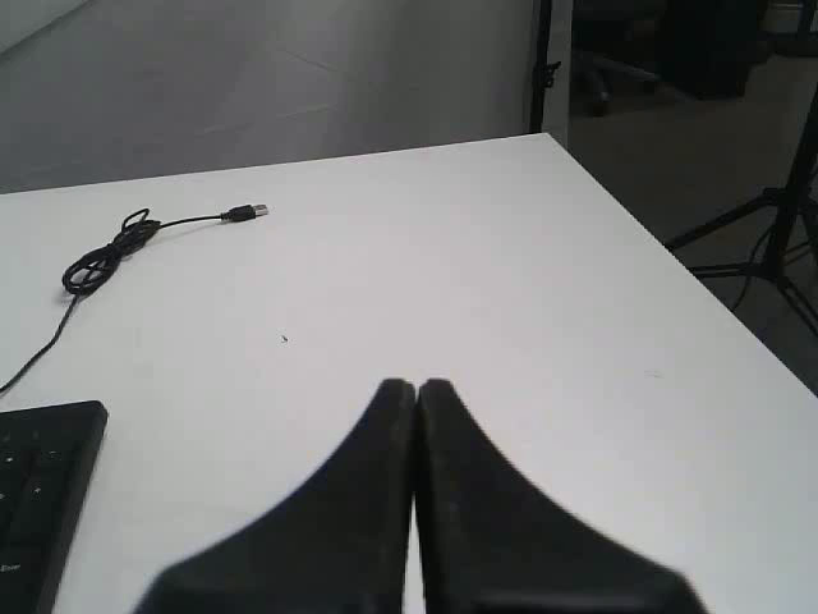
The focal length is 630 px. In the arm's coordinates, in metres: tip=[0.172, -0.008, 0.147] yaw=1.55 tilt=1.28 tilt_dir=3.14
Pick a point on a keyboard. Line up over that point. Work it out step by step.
Keyboard: at (49, 444)
Going straight down, the gripper lands: below the image
Offset right in the image ≈ -0.190 m
Offset up in the image ≈ 0.133 m
Image right, in the arm's axes = (cos(yaw), sin(yaw)) = (cos(1.55), sin(1.55)) = (0.021, 1.000)
Image up, in the arm's axes = (-sin(yaw), cos(yaw)) = (-1.000, 0.021)
Move = offset right * image right + offset up * image up = -0.190 * (0.021, 1.000) + 0.133 * (-1.000, 0.021) = (-0.137, -0.187) m
Target = tip + move = (0.172, -0.008) + (-0.137, -0.187) = (0.035, -0.195) m
Distance to move = sqrt((-0.137)^2 + (-0.187)^2) = 0.232 m
Already lined up (within 0.02 m)? 0.232 >= 0.02, so no
